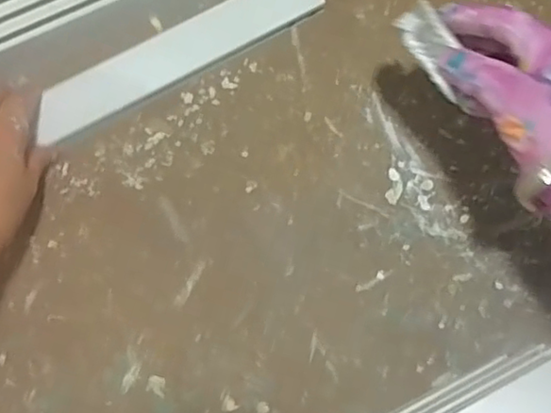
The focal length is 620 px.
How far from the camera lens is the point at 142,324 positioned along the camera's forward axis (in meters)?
0.436

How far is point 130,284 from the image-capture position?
44.5 cm

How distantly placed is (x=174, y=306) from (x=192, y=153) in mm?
118

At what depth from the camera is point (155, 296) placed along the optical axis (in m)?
0.441

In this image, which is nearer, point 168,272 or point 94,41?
point 168,272

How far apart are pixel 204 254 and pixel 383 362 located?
0.149 meters

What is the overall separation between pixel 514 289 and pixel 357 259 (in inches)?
4.59

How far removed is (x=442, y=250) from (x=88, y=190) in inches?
10.58

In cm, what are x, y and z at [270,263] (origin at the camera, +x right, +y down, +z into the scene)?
(-0.4, 4.2, 44.7)

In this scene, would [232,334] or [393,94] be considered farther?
[393,94]

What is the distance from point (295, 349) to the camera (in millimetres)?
432

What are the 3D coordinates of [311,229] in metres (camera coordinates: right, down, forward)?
(0.027, 0.018, 0.455)

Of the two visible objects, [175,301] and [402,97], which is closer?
[175,301]

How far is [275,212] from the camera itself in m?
0.460

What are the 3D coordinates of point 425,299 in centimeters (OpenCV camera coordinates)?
(10.8, 6.7, 44.3)

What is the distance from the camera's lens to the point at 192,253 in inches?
17.69

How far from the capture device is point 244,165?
0.472m

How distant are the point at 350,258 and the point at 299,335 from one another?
0.219ft

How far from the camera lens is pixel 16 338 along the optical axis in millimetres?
433

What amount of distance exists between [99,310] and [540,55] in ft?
1.085

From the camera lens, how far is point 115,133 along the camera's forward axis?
47.8 centimetres
